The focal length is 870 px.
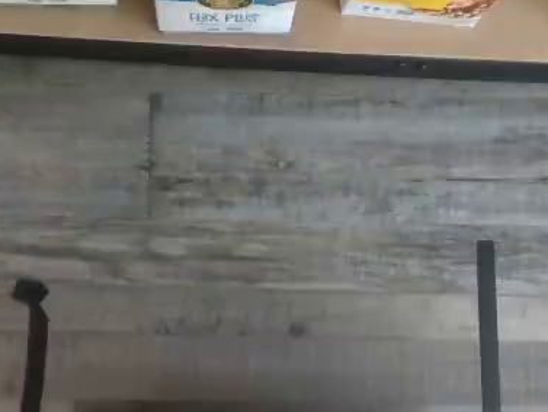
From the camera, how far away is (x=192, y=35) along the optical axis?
0.836 metres

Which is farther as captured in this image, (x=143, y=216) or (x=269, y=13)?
(x=143, y=216)

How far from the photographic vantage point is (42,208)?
2.912 feet

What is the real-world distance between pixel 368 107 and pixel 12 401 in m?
0.469

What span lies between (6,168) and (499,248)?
512 mm

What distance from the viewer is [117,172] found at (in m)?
0.897

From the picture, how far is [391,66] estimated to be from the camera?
0.885 metres

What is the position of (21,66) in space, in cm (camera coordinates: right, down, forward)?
(-26.0, -14.3, 90.7)

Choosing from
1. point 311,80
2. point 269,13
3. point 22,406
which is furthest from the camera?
point 311,80

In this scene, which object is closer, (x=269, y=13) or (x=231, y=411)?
(x=269, y=13)

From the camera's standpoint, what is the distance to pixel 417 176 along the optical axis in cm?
91.6

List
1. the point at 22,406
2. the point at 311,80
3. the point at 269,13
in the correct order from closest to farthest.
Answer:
1. the point at 269,13
2. the point at 22,406
3. the point at 311,80

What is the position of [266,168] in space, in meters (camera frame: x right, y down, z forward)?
(-0.008, -0.039, 0.906)

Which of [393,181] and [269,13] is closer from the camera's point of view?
[269,13]

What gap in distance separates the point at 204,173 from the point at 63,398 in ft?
0.872

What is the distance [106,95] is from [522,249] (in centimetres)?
45.9

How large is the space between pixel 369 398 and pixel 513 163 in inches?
11.27

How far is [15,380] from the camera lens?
2.836ft

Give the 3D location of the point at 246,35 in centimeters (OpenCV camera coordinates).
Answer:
(-2.6, -16.1, 83.8)

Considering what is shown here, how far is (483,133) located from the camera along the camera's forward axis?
927mm

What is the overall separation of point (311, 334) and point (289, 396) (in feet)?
0.219

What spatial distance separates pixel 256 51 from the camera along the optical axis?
33.87 inches

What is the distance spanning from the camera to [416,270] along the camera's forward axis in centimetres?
90.2
